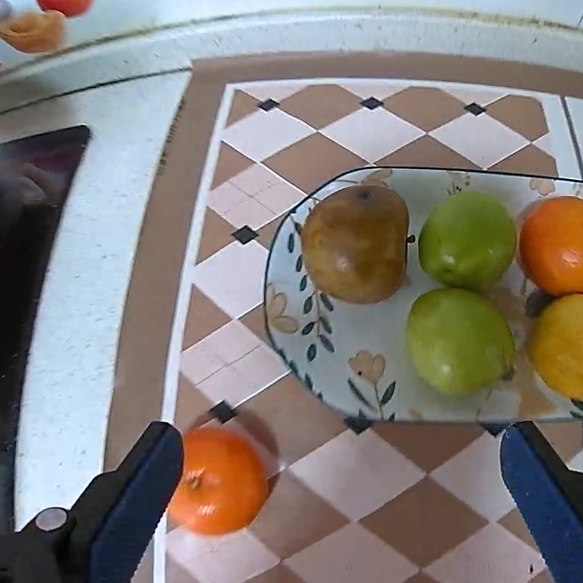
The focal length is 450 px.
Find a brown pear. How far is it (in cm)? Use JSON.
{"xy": [354, 237], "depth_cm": 22.1}
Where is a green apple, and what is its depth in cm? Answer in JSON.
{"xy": [467, 241], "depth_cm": 23.0}
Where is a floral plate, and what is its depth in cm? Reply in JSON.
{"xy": [345, 352], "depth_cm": 26.3}
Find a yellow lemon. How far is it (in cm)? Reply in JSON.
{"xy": [577, 350], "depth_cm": 20.7}
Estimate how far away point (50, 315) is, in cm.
29.5
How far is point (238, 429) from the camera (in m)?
0.263
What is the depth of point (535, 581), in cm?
21.9
